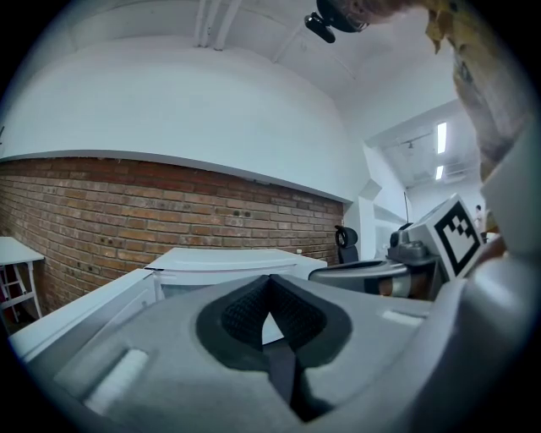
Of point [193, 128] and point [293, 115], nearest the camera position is point [193, 128].
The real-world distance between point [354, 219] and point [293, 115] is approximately 117 centimeters.
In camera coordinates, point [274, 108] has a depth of 84 centimeters.
